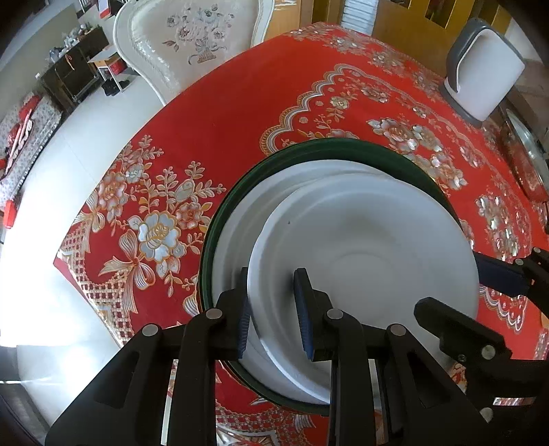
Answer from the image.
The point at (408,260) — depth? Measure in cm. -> 11.9 centimeters or so.
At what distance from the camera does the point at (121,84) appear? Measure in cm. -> About 140.8 centimeters from the camera.
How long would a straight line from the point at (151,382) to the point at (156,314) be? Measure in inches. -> I'd say 5.5 inches.
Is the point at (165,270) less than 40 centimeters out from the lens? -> yes
